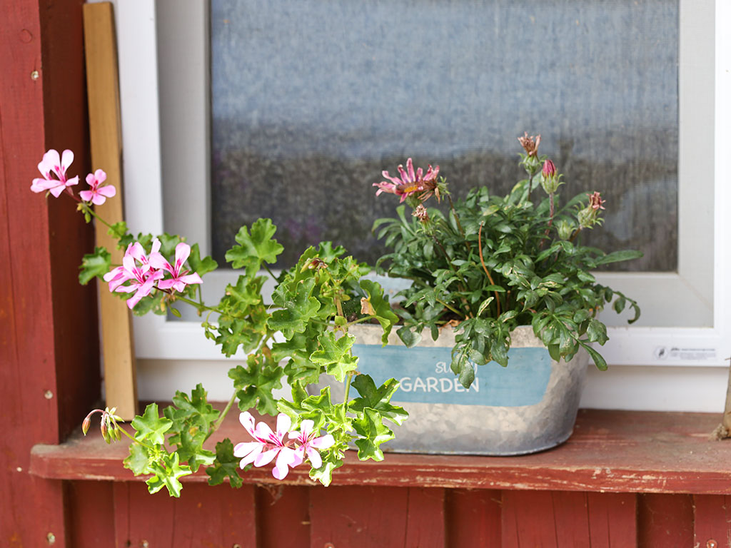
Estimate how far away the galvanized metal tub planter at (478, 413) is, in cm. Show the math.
Opposite edges: (354, 354), (589, 359)
Actual size ≈ 21.1 cm
Size in pixels = √((589 − 354)² + (359 − 354)²) = 235 px
Focal length ≈ 2020 px
Depth = focal length × actual size ÷ size in pixels = 2020 × 21.1 ÷ 235 = 181.4 cm
